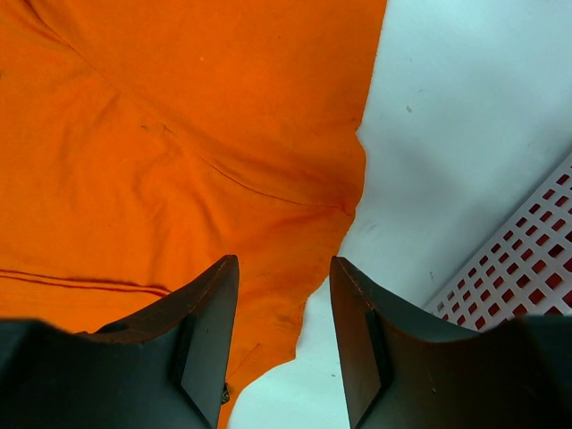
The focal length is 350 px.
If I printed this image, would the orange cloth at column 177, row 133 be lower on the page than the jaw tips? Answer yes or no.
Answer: no
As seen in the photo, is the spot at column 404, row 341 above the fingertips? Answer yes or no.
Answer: no
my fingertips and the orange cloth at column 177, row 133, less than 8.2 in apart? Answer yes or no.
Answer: yes
